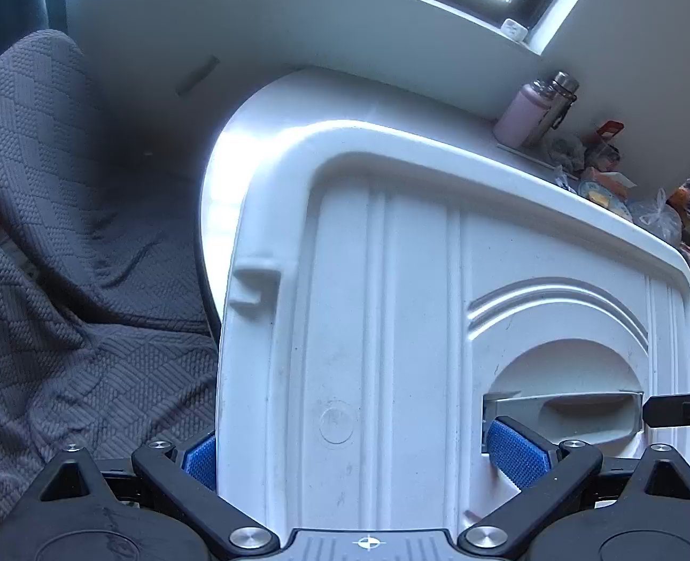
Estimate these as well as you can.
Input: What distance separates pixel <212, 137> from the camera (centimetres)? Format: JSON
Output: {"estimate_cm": 98.1}
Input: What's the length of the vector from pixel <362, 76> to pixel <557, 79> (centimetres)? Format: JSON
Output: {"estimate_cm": 49.4}
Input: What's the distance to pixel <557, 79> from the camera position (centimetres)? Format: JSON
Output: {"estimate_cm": 82.3}
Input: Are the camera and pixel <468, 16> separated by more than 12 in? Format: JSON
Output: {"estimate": true}
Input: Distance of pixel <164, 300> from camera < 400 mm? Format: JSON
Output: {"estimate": false}
